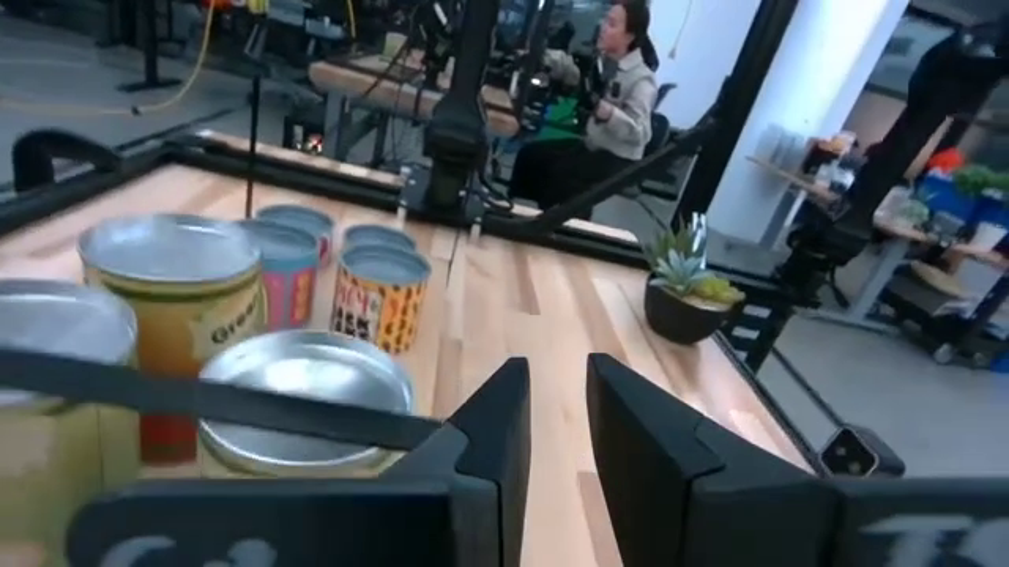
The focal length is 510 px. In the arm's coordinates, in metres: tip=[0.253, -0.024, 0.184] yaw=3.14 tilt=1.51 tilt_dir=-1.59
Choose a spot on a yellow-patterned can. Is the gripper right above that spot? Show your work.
Yellow-patterned can: at (383, 273)
Where the gripper would land: below the image
Error right in the image: about -0.074 m
Error up in the image: about 0.233 m
Image right, in the arm's axes = (cos(yaw), sin(yaw)) = (cos(3.14), sin(3.14)) = (-1.000, 0.002)
Image up, in the arm's axes = (-sin(yaw), cos(yaw)) = (-0.002, -1.000)
Move = error right * image right + error up * image up = -0.074 * (-1.000, 0.002) + 0.233 * (-0.002, -1.000) = (0.074, -0.233) m
Target = tip + move = (0.253, -0.024) + (0.074, -0.233) = (0.327, -0.257) m
Length of the move = sqrt(0.074^2 + (-0.233)^2) = 0.244 m
Lined up (within 0.02 m)? 0.244 >= 0.02, so no
